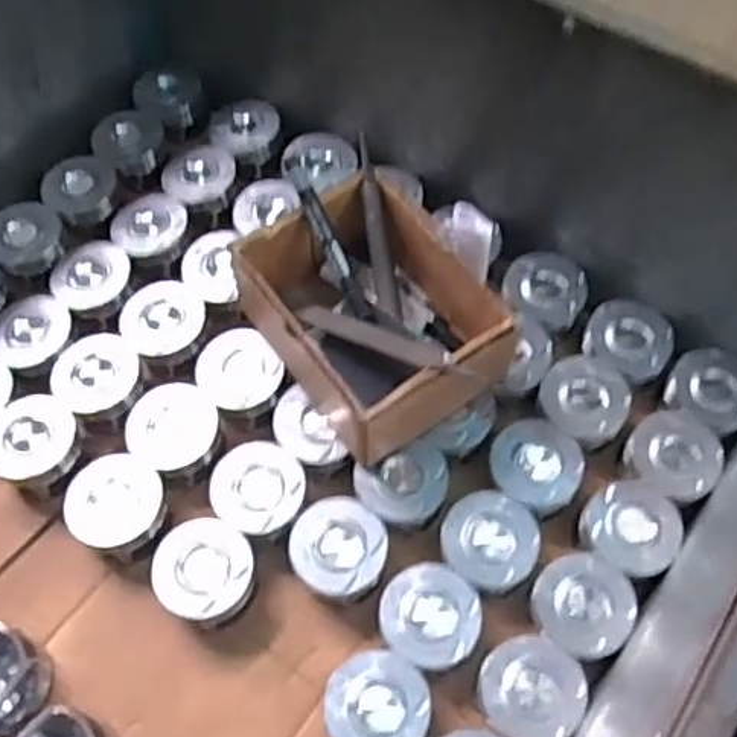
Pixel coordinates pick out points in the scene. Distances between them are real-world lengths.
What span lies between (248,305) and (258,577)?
230 millimetres

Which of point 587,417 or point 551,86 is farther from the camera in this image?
point 587,417

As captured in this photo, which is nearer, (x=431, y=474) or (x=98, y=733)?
(x=98, y=733)

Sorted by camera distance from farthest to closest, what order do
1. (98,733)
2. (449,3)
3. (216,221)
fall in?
(216,221) → (449,3) → (98,733)

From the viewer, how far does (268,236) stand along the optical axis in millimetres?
689

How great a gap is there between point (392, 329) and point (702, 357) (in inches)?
10.85

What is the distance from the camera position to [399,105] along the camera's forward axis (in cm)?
79.3

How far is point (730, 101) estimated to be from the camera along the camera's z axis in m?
0.562

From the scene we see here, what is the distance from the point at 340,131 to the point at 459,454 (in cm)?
35.6

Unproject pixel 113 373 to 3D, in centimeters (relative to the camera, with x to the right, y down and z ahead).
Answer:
(-22.2, 0.5, 74.5)

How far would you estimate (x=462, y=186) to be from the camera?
0.812 m

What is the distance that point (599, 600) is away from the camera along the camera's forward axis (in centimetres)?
64.6

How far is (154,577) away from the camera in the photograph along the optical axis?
2.125 ft

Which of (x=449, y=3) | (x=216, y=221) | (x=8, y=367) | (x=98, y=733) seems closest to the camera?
(x=98, y=733)

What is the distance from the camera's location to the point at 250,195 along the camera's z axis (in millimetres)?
835

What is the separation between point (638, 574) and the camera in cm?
65.3

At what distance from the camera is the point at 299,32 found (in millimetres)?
812

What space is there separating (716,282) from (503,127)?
221 millimetres

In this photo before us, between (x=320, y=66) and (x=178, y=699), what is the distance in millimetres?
581

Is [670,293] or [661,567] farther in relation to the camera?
[670,293]

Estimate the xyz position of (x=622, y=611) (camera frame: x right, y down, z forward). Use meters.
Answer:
(0.191, 0.183, 0.641)

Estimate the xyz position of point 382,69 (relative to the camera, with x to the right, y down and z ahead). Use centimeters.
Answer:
(1.3, -27.4, 78.0)

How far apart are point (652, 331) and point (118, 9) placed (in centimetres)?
59.5
